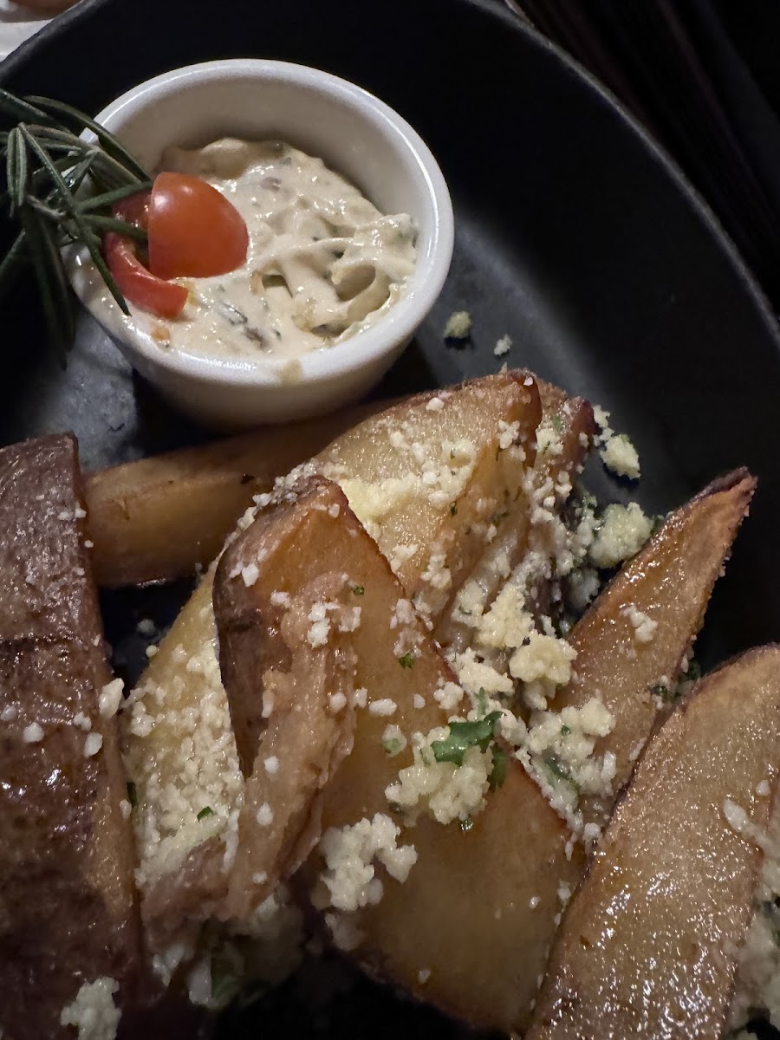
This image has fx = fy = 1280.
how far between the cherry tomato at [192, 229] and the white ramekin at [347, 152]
roughly 4.2 cm
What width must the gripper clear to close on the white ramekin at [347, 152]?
roughly 6.9 cm
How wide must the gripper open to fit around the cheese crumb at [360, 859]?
roughly 1.4 cm
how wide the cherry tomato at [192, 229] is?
roughly 1.9 cm
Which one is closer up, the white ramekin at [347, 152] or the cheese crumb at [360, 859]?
the cheese crumb
